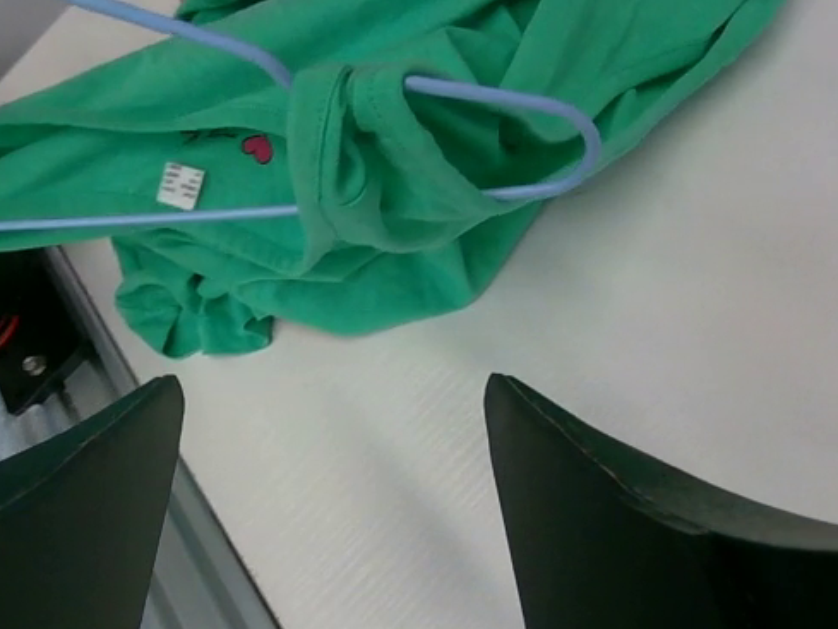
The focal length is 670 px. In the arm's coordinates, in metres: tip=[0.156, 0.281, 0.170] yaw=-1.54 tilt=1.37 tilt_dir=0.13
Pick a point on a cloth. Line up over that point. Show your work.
Cloth: pixel (610, 4)
Where the gripper would land: (500, 511)
Gap right in the picture ≈ 0.082 m
Gap up in the picture ≈ 0.168 m
Picture right, in the arm's axes = (cos(yaw), sin(yaw)) = (cos(-1.54), sin(-1.54)) = (0.031, -1.000)
Picture up, in the arm's axes = (-sin(yaw), cos(yaw)) = (1.000, 0.031)
Move = gap right × picture right + gap up × picture up = 0.082 × (0.031, -1.000) + 0.168 × (1.000, 0.031) = (0.171, -0.077) m
Goal = tip + move = (0.156, 0.281) + (0.171, -0.077) = (0.327, 0.204) m
Distance to move = √(0.171² + (-0.077)²) = 0.188 m
Lined up before moving (within 0.02 m)? 0.188 ≥ 0.02, so no
